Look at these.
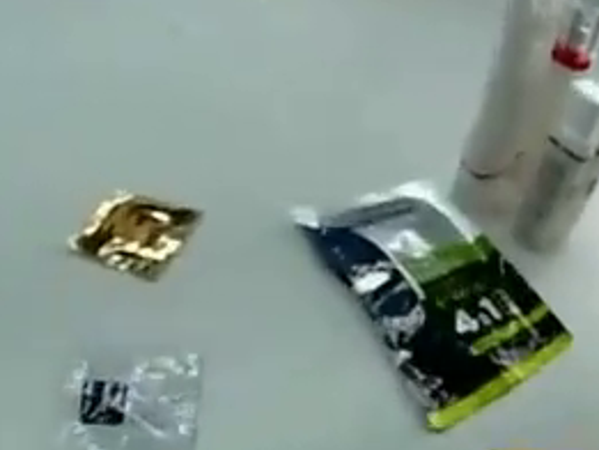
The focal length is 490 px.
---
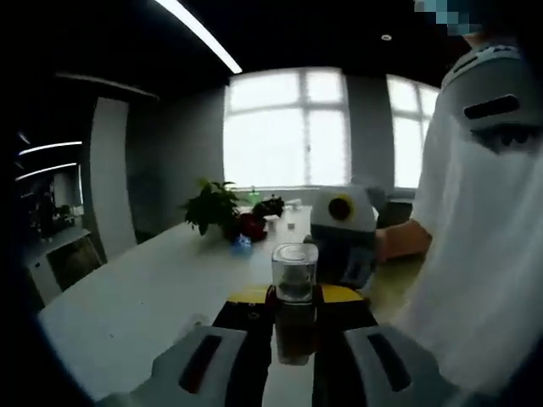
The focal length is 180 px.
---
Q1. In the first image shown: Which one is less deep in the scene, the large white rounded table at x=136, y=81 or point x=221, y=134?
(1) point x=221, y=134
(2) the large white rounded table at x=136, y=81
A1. (1) point x=221, y=134

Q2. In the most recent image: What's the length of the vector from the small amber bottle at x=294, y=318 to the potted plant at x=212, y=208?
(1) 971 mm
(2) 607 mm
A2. (1) 971 mm

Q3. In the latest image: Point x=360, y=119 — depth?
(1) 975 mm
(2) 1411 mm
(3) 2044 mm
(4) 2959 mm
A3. (3) 2044 mm

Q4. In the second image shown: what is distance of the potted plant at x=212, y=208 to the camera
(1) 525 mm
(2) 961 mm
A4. (2) 961 mm

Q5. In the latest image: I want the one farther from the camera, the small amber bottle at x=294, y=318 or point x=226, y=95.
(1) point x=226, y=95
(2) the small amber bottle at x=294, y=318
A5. (1) point x=226, y=95

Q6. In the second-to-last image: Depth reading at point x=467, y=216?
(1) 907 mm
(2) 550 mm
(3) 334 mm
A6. (3) 334 mm

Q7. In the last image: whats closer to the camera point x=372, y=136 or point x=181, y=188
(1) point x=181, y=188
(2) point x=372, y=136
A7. (2) point x=372, y=136

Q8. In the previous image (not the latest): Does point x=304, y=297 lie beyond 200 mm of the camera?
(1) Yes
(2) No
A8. (1) Yes

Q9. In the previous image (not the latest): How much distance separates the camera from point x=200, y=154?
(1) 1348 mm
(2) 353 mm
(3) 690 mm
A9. (2) 353 mm

